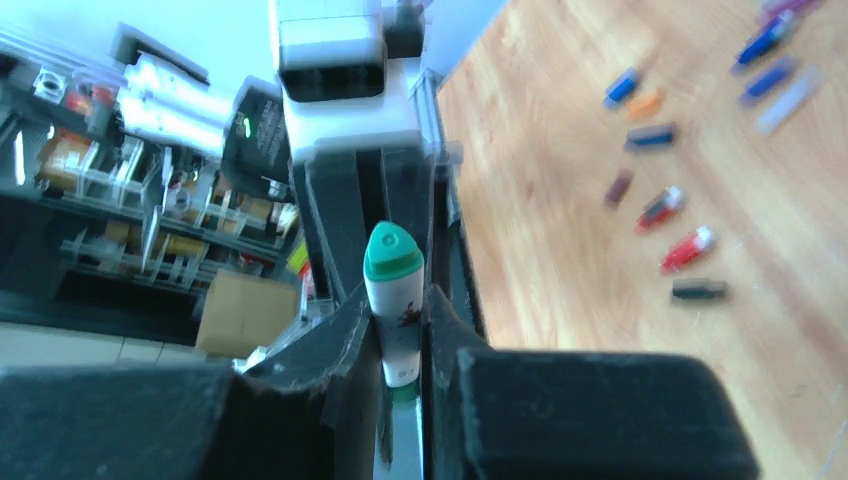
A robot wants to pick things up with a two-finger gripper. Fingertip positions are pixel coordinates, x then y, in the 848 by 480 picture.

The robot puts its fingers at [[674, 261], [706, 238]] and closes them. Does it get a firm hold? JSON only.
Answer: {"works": false, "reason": "too_narrow"}

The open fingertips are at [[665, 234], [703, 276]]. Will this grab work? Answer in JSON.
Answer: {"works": true}

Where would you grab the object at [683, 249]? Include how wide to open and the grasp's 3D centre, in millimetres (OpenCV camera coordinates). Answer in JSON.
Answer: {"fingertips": [[676, 232], [704, 268]], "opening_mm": 37, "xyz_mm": [207, 10, 327]}

